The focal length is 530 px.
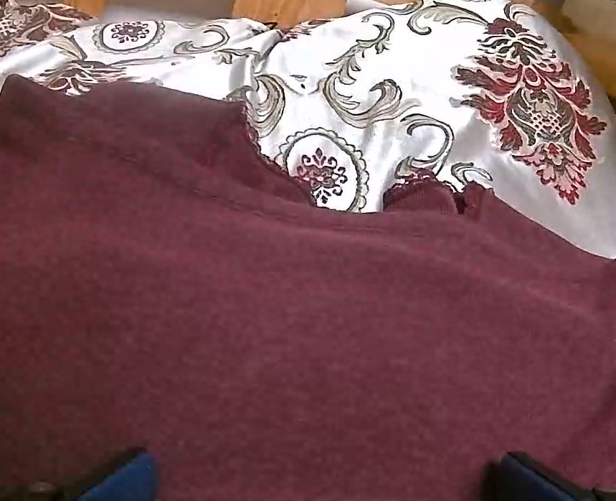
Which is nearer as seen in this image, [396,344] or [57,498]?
[57,498]

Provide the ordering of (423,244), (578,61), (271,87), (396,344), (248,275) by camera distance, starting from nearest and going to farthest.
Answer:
(396,344), (248,275), (423,244), (271,87), (578,61)

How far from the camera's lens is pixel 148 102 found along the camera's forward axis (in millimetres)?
307

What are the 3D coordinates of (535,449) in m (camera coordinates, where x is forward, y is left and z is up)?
(0.147, -0.071, -0.060)

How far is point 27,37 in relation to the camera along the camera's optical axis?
0.435 metres

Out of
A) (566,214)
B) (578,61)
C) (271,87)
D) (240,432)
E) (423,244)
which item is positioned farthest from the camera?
(578,61)

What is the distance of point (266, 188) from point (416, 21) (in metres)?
0.271

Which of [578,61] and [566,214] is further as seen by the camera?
[578,61]

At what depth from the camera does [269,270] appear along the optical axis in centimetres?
21.1

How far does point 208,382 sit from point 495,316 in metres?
0.113

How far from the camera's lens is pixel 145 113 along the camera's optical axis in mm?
302

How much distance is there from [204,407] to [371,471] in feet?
0.169

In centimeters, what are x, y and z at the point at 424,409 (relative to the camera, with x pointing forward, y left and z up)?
(15.8, -3.6, -4.9)

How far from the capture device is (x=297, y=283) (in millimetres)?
208

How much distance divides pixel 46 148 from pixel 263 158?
129 mm

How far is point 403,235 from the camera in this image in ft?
0.804

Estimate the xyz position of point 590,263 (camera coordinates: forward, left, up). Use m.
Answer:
(0.245, -0.143, -0.003)

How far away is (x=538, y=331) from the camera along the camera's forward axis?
0.630ft

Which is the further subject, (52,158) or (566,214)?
(566,214)

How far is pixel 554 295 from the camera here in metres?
0.210

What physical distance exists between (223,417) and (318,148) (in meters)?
0.237

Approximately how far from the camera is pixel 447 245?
0.773 ft
